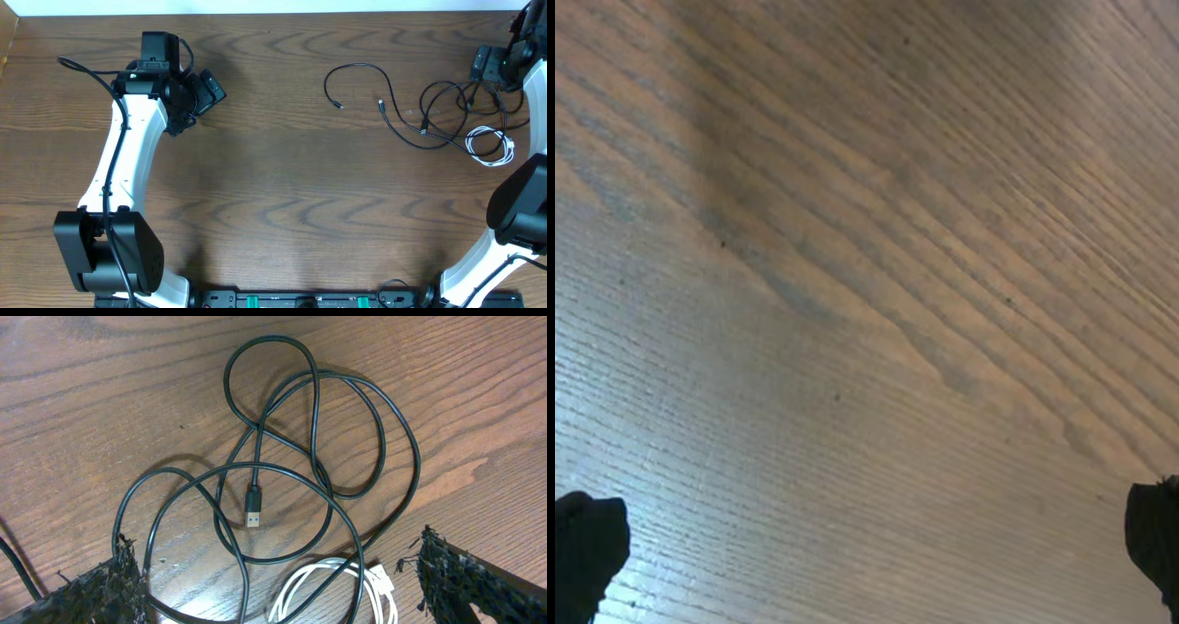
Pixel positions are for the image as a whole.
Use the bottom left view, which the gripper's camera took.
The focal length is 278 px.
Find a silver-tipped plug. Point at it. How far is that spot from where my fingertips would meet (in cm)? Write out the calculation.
Where the fingertips would meet: at (270, 570), depth: about 9.5 cm
Silver-tipped plug: at (253, 508), depth: about 24.5 cm
Ahead = object depth - fingertip depth = 24.5 - 9.5 = 15.0 cm
Right of the fingertips: about -1.4 cm
Down from the fingertips: about 0.1 cm
Straight-line distance = sqrt(ahead^2 + right^2 + down^2) = sqrt(15.0^2 + (-1.4)^2 + 0.1^2) = 15.1 cm
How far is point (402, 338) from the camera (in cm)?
27.6
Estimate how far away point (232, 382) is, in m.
0.25
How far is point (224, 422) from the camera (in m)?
0.25
